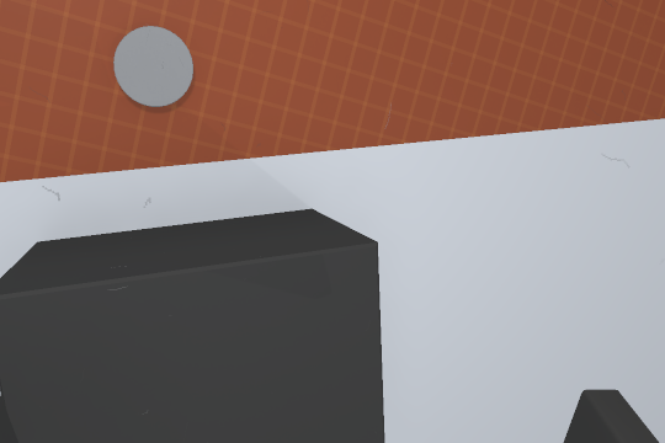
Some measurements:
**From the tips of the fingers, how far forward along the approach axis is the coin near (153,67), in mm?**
Around 94mm to go.

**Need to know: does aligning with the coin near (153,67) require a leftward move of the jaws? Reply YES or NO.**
YES

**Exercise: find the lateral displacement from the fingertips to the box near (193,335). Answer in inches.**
Looks like 0.8in to the left.

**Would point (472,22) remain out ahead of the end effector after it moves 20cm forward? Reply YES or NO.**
NO

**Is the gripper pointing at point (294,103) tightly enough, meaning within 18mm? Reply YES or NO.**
NO

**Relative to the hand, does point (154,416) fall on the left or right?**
My answer: left.

